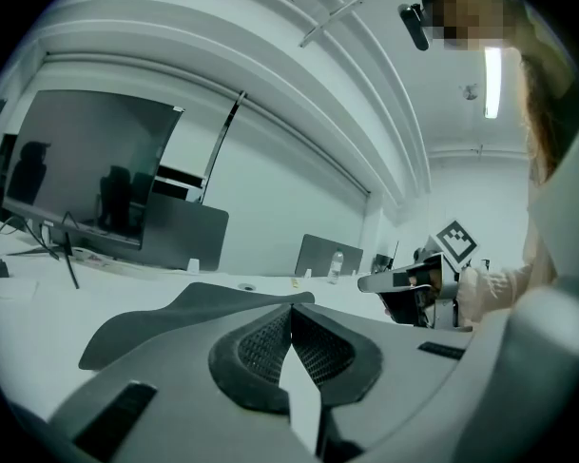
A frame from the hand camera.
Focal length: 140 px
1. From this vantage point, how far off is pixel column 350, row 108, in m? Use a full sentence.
The distance between the lens and pixel column 350, row 108 is 0.890 m.
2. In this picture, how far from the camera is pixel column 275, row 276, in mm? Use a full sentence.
Along the camera's viewing axis, pixel column 275, row 276 is 1003 mm out.
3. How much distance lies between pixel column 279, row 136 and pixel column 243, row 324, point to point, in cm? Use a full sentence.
In the real scene, pixel column 279, row 136 and pixel column 243, row 324 are separated by 111.8 cm, point to point.
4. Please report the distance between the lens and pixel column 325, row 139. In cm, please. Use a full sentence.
Along the camera's viewing axis, pixel column 325, row 139 is 102.9 cm out.
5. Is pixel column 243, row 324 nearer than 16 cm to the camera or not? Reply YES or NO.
YES
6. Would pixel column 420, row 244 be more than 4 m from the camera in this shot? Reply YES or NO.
NO
